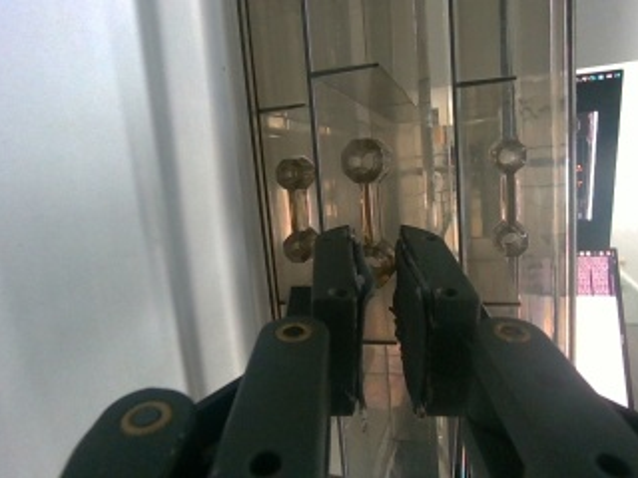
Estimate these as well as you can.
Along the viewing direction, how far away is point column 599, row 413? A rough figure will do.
2 in
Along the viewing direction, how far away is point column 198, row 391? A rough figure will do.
5 in
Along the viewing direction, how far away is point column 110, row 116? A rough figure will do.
4 in
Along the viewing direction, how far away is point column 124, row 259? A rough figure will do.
4 in
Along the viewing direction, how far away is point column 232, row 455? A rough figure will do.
2 in
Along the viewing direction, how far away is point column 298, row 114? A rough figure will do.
6 in
